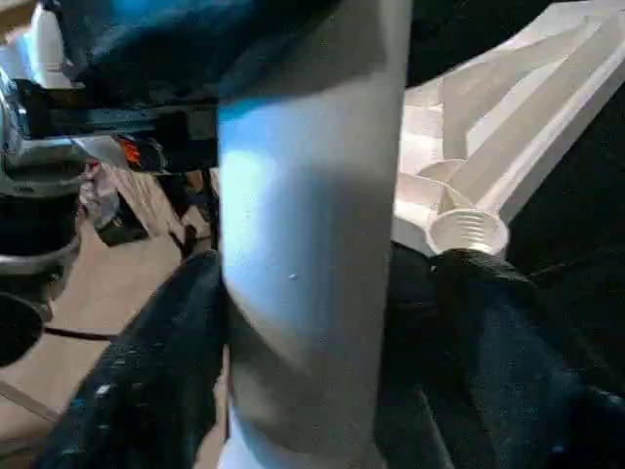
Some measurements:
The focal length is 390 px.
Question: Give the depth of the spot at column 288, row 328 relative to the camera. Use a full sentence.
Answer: From where the picture was taken, the spot at column 288, row 328 is about 0.076 metres away.

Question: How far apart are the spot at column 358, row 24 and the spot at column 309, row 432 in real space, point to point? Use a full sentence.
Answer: The spot at column 309, row 432 lies at a distance from the spot at column 358, row 24 of about 0.080 metres.

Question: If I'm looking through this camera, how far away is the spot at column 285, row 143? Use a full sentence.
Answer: The distance between the camera and the spot at column 285, row 143 comes out to 0.068 metres.

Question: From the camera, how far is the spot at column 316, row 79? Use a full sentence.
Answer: The spot at column 316, row 79 is at a depth of 0.064 metres.

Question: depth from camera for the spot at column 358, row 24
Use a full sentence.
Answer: From the viewpoint of this photo, the spot at column 358, row 24 is 0.063 metres away.

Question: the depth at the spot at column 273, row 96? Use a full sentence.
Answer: The spot at column 273, row 96 has a depth from the camera of 0.067 metres.

